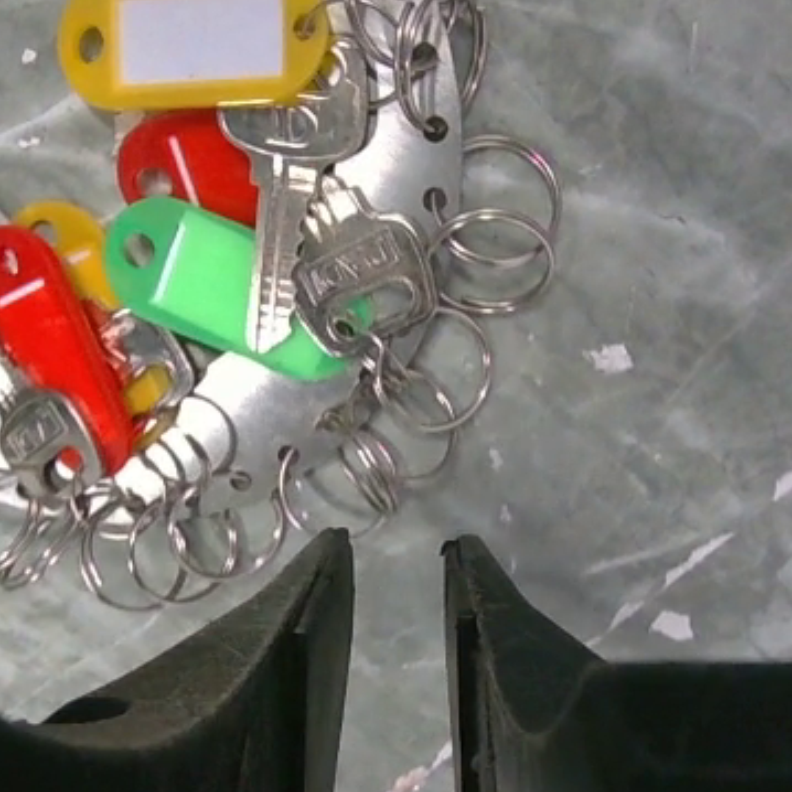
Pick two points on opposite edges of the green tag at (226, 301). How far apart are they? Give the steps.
True size ≈ 2.2 cm
Endpoints: (209, 345), (253, 236)
Size in pixels = sqrt((253 - 209)^2 + (345 - 236)^2) = 118 px
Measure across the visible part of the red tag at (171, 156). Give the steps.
True size ≈ 2.3 cm
Endpoints: (122, 146), (250, 172)
Size in pixels = sqrt((250 - 122)^2 + (172 - 146)^2) = 131 px
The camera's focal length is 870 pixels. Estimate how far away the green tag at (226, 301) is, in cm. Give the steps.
Depth = focal length * true size / size in pixels = 870 * 2.2 / 118 = 16.2 cm
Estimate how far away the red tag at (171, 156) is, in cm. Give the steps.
Depth = focal length * true size / size in pixels = 870 * 2.3 / 131 = 15.3 cm
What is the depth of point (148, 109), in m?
0.15
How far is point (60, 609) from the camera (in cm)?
18.6
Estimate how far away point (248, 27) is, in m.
0.14
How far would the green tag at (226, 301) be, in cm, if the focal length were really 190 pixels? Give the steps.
Depth = focal length * true size / size in pixels = 190 * 2.2 / 118 = 3.5 cm
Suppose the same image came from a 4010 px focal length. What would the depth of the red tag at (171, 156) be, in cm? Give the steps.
Depth = focal length * true size / size in pixels = 4010 * 2.3 / 131 = 70.4 cm
